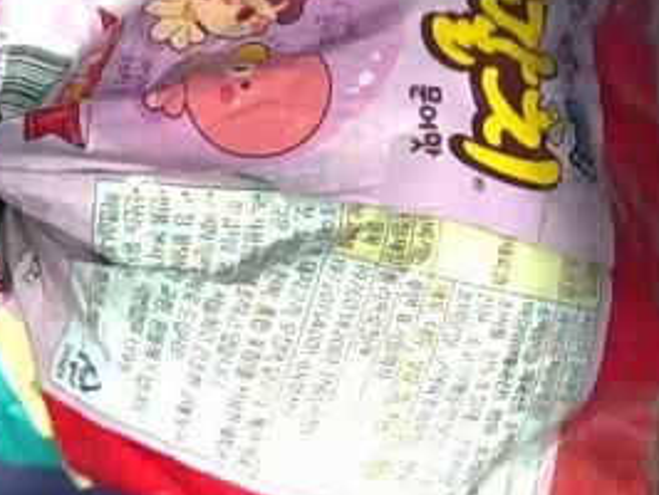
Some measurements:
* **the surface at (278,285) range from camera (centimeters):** 16.6
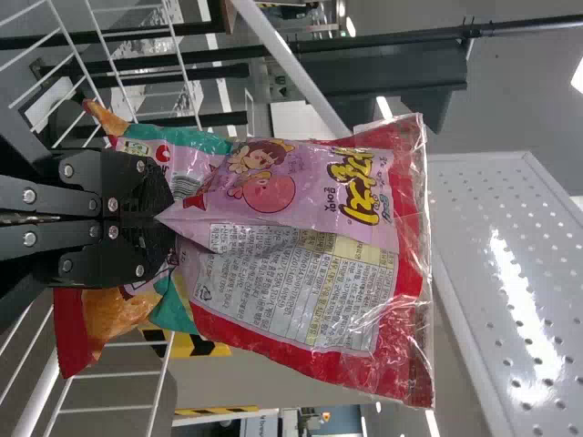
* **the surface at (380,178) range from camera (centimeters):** 19.6
